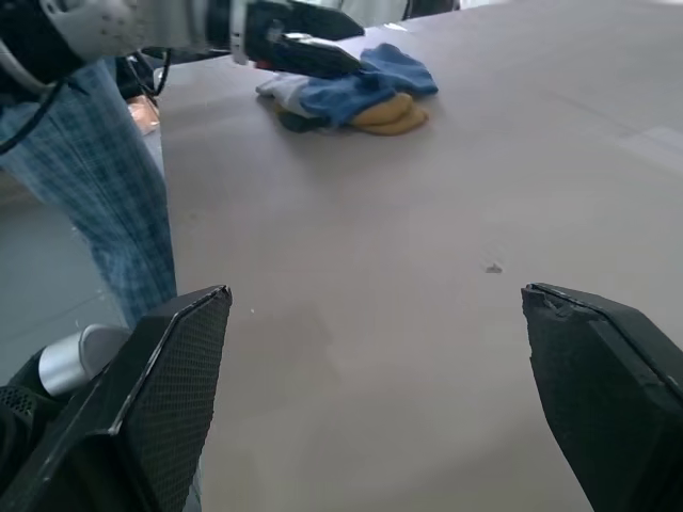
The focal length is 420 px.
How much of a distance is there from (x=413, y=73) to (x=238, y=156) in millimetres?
213

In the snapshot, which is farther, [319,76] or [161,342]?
[319,76]

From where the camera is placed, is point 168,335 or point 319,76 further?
point 319,76

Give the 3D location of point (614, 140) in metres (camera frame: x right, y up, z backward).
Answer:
(0.223, 0.093, -0.334)

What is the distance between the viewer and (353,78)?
0.405 metres

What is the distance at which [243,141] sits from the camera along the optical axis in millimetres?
419

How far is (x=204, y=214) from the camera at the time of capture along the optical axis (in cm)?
32.4

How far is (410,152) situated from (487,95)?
0.142 meters

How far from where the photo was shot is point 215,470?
165mm

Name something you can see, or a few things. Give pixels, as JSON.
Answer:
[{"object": "smooth tan table", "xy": [448, 213]}]

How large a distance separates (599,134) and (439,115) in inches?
5.49

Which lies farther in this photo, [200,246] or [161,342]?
[200,246]

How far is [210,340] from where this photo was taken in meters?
0.088

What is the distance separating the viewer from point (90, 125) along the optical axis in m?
0.554

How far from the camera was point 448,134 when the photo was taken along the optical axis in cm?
37.8

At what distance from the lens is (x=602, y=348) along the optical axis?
2.71 inches

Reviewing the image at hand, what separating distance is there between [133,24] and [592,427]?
389mm

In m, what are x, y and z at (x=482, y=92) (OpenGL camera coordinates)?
(0.155, 0.173, -0.442)
